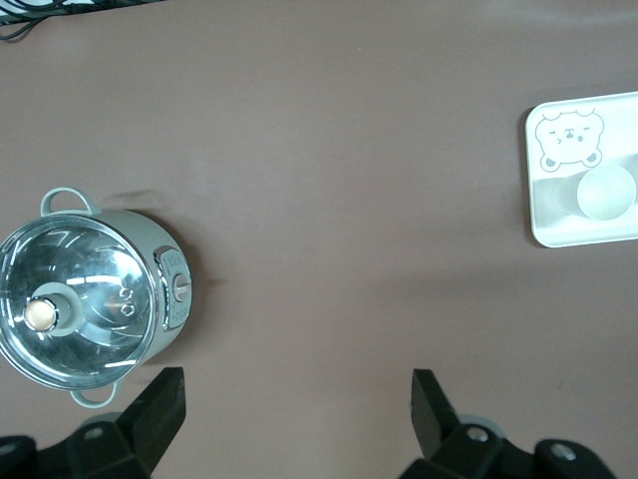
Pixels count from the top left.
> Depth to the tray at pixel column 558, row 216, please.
About 0.602m from the camera.
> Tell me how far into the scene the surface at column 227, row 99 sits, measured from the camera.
0.613m, roughly.
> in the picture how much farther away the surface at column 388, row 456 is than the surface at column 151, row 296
Estimated 0.135m.
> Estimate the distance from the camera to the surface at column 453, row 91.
Approximately 0.595m.
